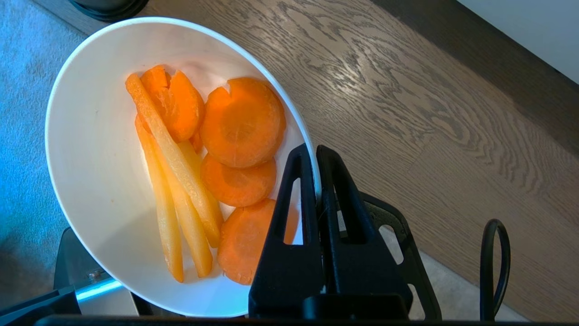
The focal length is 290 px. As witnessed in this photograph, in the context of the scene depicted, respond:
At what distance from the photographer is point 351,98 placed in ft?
2.235

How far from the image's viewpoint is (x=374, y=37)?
0.664 meters

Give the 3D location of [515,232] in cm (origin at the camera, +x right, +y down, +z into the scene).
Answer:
(56.6, 17.0, 71.6)

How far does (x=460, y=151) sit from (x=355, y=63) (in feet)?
1.072

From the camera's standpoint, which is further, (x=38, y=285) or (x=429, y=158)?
(x=38, y=285)

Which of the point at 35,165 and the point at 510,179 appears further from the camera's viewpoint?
the point at 35,165

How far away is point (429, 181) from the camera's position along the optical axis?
2.312 feet

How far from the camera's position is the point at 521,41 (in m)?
0.589

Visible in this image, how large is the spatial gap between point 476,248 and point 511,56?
462 millimetres

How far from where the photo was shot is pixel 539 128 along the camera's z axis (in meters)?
0.664

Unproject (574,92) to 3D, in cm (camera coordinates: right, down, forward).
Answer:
(64.2, -16.3, 64.4)

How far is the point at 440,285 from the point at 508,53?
0.586 metres

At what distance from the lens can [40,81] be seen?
72.3cm

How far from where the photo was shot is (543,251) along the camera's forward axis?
2.366 ft

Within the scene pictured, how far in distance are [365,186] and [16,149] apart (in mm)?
915

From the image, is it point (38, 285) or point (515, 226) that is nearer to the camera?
point (515, 226)

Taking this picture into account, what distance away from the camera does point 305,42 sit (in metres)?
0.676
